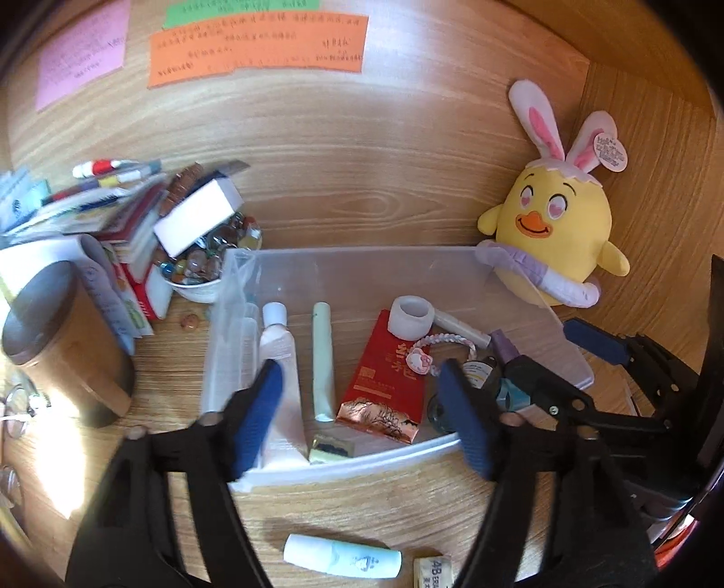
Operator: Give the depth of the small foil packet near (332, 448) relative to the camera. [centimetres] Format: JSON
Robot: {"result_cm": 14.6}
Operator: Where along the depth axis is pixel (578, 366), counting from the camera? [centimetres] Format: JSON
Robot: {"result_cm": 16.4}
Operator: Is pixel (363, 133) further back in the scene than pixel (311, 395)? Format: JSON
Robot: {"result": true}
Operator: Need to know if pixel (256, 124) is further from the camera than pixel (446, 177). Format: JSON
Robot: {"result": false}
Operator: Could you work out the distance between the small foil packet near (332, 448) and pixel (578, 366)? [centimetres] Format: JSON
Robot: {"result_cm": 19.2}
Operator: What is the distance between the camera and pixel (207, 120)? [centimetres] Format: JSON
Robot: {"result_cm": 19.9}
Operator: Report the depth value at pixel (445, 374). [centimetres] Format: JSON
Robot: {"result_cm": 10.4}
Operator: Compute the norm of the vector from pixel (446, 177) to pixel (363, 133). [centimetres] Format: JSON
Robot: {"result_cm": 11.8}
